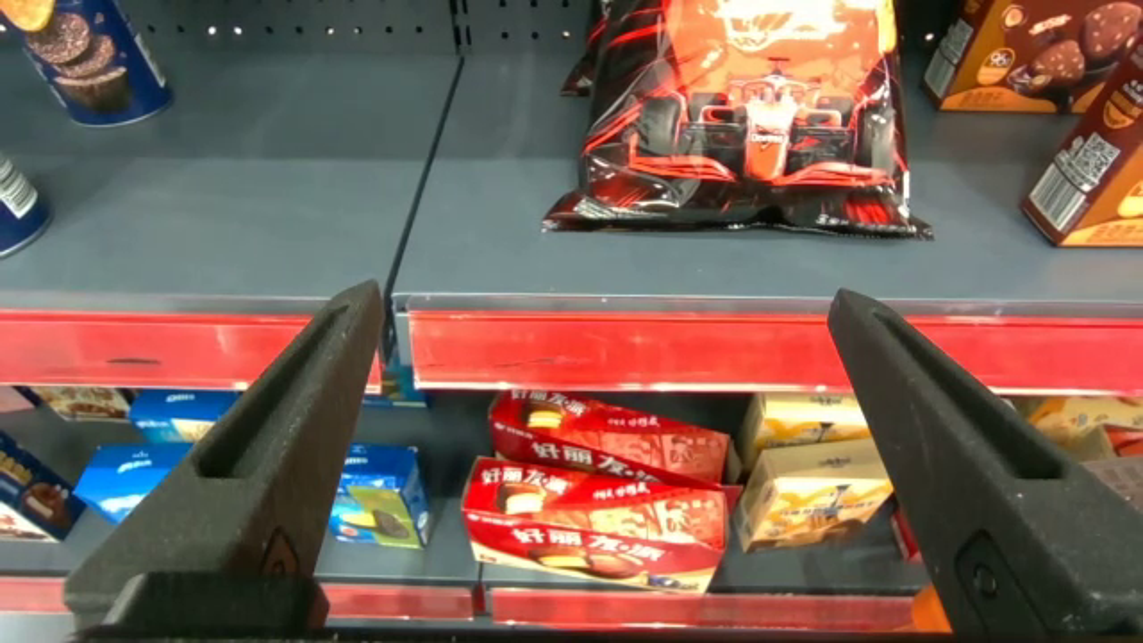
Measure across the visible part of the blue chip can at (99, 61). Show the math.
Real size ≈ 6.5 cm
Edge pixels: (55, 92), (139, 34)
Size in the image = sqrt((139 - 55)^2 + (92 - 34)^2) = 102 px
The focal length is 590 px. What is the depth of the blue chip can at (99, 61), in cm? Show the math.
Depth = focal length * real size / size in the image = 590 * 6.5 / 102 = 37.6 cm
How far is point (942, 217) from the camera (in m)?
0.33
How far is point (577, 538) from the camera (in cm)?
52.8
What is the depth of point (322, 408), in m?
0.09
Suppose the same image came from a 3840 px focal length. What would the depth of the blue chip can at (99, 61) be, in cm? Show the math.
Depth = focal length * real size / size in the image = 3840 * 6.5 / 102 = 244.7 cm
